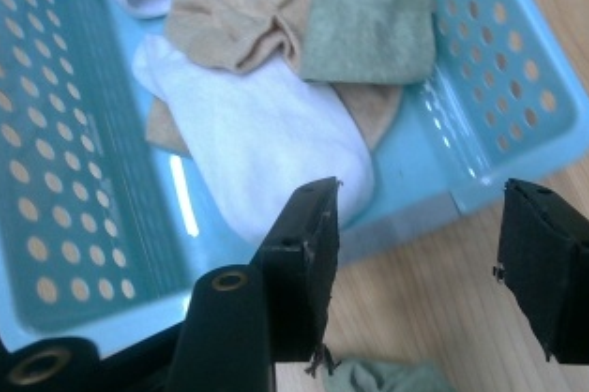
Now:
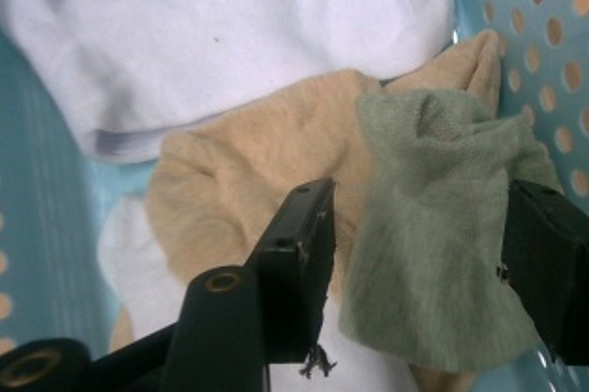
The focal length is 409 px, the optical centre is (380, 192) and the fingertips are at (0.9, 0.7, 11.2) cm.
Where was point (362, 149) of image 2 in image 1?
out of view
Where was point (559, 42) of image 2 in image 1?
out of view
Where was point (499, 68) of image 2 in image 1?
out of view
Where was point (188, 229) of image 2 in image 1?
[197, 35]
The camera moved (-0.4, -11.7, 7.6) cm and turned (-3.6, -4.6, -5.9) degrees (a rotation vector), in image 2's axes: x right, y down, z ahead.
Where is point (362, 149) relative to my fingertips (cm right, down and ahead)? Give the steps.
Match in image 1: out of view, so can't triangulate
Depth: about 14.9 cm
Right of the camera = (x - centre x) * depth / focal length = (362 - 380) * 14.9 / 409 = -0.7 cm
Down from the camera = (y - centre y) * depth / focal length = (149 - 192) * 14.9 / 409 = -1.6 cm
From the fingertips = (right, down, depth) - fingertips = (-0.7, -1.6, 14.9) - (0.9, 0.7, 11.2) = (-1.6, -2.3, 3.7) cm
Is that point where the fingertips would close? no
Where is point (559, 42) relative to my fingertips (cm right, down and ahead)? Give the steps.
Match in image 1: out of view, so can't triangulate
Depth: about 12.2 cm
Right of the camera = (x - centre x) * depth / focal length = (559 - 380) * 12.2 / 409 = 5.3 cm
Down from the camera = (y - centre y) * depth / focal length = (42 - 192) * 12.2 / 409 = -4.5 cm
From the fingertips = (right, down, depth) - fingertips = (5.3, -4.5, 12.2) - (0.9, 0.7, 11.2) = (4.4, -5.2, 1.0) cm
Is that point where the fingertips would close? no
